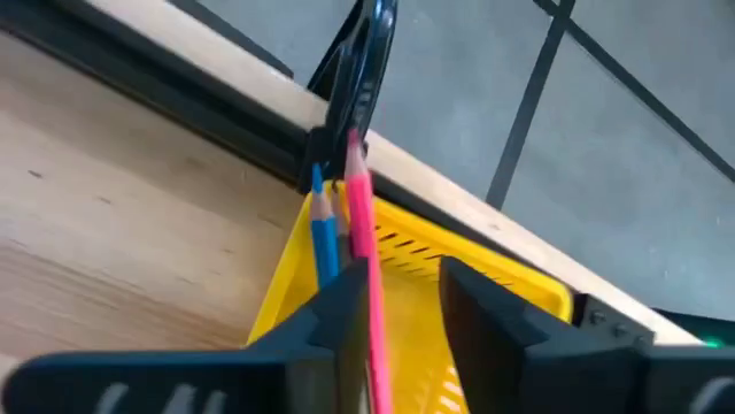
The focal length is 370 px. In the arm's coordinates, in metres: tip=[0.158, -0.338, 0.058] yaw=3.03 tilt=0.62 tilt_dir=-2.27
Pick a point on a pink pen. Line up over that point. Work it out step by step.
Pink pen: at (364, 246)
Where the gripper would land: (341, 267)
Offset right in the image ~ -0.010 m (as if seen from straight overhead; perspective puts the point's pixel right of the landing spot)
Offset up in the image ~ 0.007 m
Image right, in the arm's axes = (cos(yaw), sin(yaw)) = (cos(3.03), sin(3.03)) = (-0.994, 0.111)
Image up, in the arm's axes = (-sin(yaw), cos(yaw)) = (-0.111, -0.994)
Move = offset right * image right + offset up * image up = -0.010 * (-0.994, 0.111) + 0.007 * (-0.111, -0.994) = (0.009, -0.008) m
Target = tip + move = (0.158, -0.338) + (0.009, -0.008) = (0.167, -0.346) m
Length of the move = sqrt(0.009**2 + (-0.008)**2) = 0.012 m
Lined up already (within 0.02 m)? 0.012 < 0.02, so yes
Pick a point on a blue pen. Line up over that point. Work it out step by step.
Blue pen: at (324, 235)
Where the gripper would land: (341, 267)
Offset right in the image ~ -0.021 m
Offset up in the image ~ 0.011 m
Image right, in the arm's axes = (cos(yaw), sin(yaw)) = (cos(3.03), sin(3.03)) = (-0.994, 0.111)
Image up, in the arm's axes = (-sin(yaw), cos(yaw)) = (-0.111, -0.994)
Move = offset right * image right + offset up * image up = -0.021 * (-0.994, 0.111) + 0.011 * (-0.111, -0.994) = (0.020, -0.013) m
Target = tip + move = (0.158, -0.338) + (0.020, -0.013) = (0.178, -0.351) m
Length of the move = sqrt(0.020**2 + (-0.013)**2) = 0.024 m
Lined up already (within 0.02 m)? 0.024 >= 0.02, so no
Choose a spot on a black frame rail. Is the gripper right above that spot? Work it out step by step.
Black frame rail: at (162, 109)
Where the gripper would land: (341, 267)
Offset right in the image ~ -0.078 m
Offset up in the image ~ 0.063 m
Image right, in the arm's axes = (cos(yaw), sin(yaw)) = (cos(3.03), sin(3.03)) = (-0.994, 0.111)
Image up, in the arm's axes = (-sin(yaw), cos(yaw)) = (-0.111, -0.994)
Move = offset right * image right + offset up * image up = -0.078 * (-0.994, 0.111) + 0.063 * (-0.111, -0.994) = (0.071, -0.071) m
Target = tip + move = (0.158, -0.338) + (0.071, -0.071) = (0.229, -0.409) m
Length of the move = sqrt(0.071**2 + (-0.071)**2) = 0.100 m
Lined up (within 0.02 m)? 0.100 >= 0.02, so no
